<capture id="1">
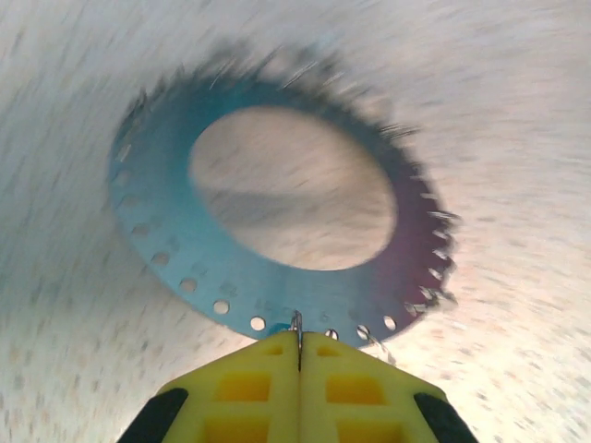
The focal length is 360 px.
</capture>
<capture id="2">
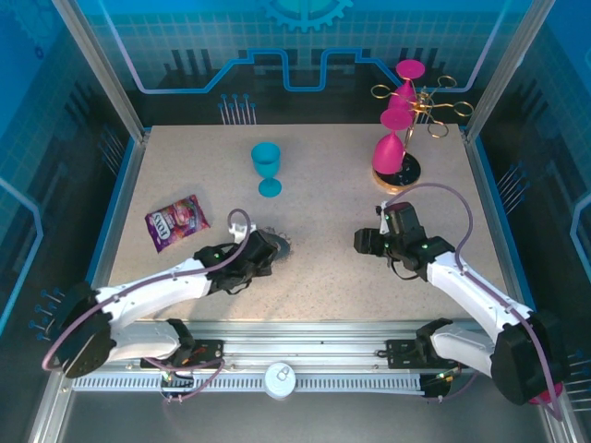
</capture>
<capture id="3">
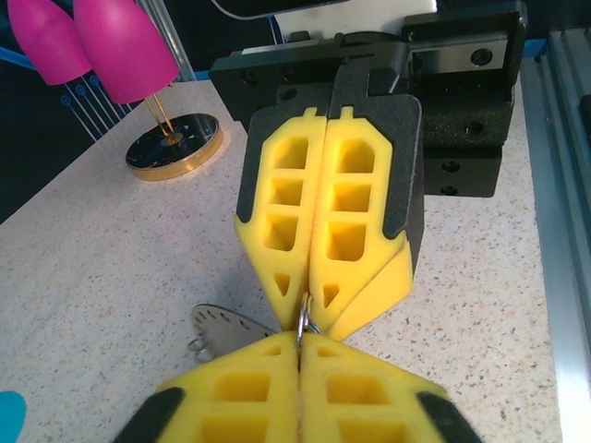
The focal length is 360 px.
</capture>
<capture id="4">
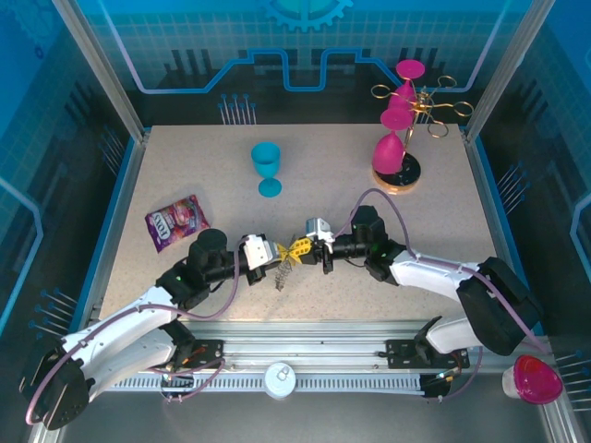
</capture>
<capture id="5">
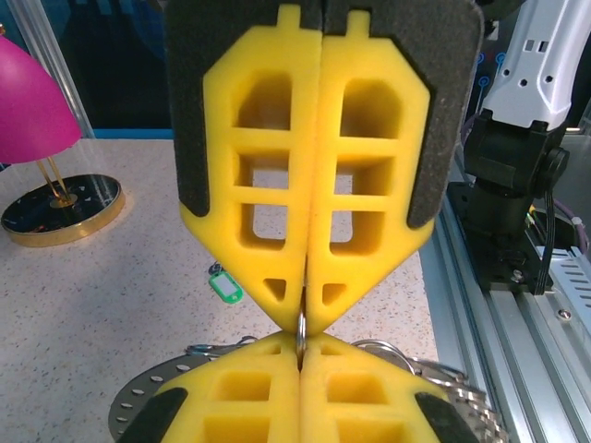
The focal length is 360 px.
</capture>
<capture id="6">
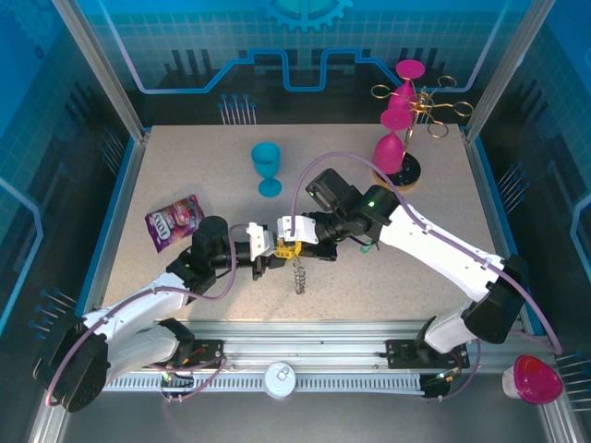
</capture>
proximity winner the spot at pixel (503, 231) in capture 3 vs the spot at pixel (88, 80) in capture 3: the spot at pixel (503, 231) in capture 3
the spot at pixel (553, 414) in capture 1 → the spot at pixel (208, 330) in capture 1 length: 7.8 in
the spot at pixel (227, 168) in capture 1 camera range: 7.1 in
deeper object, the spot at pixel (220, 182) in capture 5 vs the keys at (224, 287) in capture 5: the keys at (224, 287) in capture 5
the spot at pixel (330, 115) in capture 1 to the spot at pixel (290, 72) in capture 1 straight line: 1.2 in
